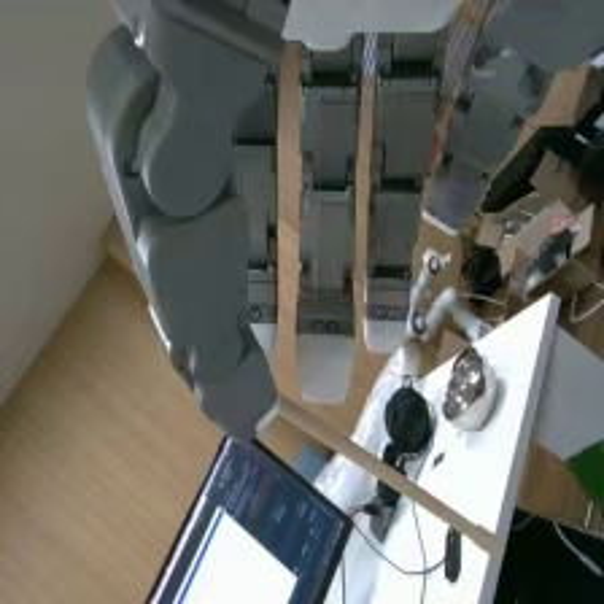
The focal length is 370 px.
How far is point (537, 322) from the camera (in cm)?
62.0
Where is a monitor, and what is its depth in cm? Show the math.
Position in the image: (254, 532)
Edge pixels: (190, 515), (329, 580)
Span in pixels = sqrt((329 - 190)**2 + (580 - 515)**2) = 153 px
True span ~ 32.0 cm
Depth = focal length * true span / span in pixels = 370 * 32.0 / 153 = 77.4 cm
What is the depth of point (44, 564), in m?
2.154
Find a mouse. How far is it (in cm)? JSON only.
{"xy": [457, 562], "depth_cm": 53.5}
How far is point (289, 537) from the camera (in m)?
0.792
